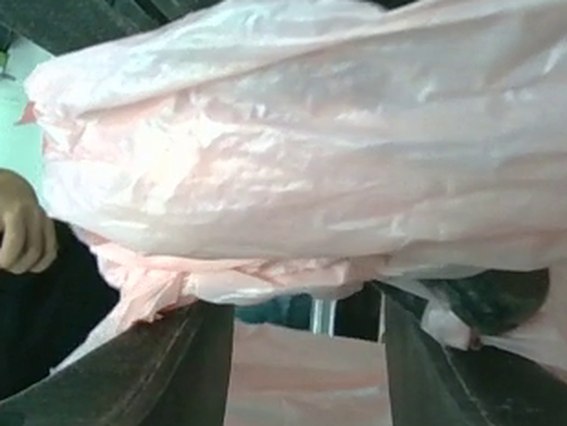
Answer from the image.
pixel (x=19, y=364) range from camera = 89.3 cm
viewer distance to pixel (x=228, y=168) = 8.1 cm
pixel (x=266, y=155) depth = 8.0 cm
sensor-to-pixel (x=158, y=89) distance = 8.2 cm
